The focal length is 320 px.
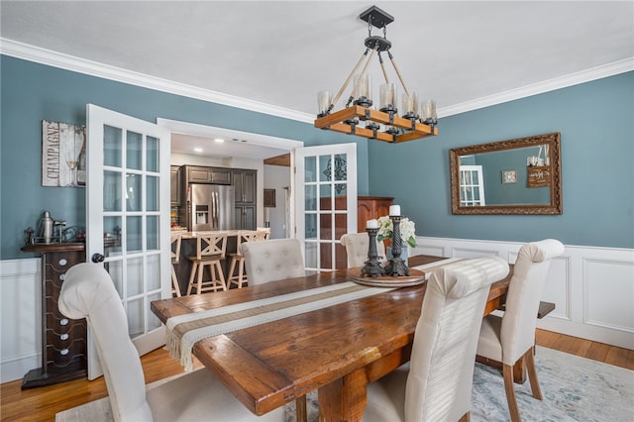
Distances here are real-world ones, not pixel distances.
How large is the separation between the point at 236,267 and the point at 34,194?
10.2 ft

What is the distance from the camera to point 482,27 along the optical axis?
2.15m

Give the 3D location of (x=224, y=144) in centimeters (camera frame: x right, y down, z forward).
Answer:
(-158, -114, 550)

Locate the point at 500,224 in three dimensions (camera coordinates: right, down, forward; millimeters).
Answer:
(2011, 146, 3521)

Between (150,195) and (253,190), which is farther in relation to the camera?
(253,190)

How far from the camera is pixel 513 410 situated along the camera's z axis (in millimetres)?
1771

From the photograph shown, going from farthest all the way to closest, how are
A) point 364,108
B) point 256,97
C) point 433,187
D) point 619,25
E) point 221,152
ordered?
point 221,152 → point 433,187 → point 256,97 → point 619,25 → point 364,108

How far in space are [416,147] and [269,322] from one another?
11.6 feet

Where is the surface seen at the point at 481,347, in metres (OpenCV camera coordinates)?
(1.01, 0.83, 1.96)

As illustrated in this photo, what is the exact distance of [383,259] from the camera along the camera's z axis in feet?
9.02

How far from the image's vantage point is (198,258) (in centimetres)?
448

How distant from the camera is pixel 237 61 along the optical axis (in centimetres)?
261

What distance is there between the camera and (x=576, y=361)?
8.46 feet

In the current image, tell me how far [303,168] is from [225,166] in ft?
11.5

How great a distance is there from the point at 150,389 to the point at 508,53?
3200 millimetres

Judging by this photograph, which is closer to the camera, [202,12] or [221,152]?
[202,12]

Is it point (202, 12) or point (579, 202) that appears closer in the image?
point (202, 12)

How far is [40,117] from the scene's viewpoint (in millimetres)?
2408

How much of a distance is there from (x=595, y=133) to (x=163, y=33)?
12.1ft

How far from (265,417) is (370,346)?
0.50 m

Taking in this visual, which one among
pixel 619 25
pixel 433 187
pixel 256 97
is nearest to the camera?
pixel 619 25

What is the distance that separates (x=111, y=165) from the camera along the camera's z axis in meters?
2.52

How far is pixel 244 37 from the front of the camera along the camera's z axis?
2.24 metres
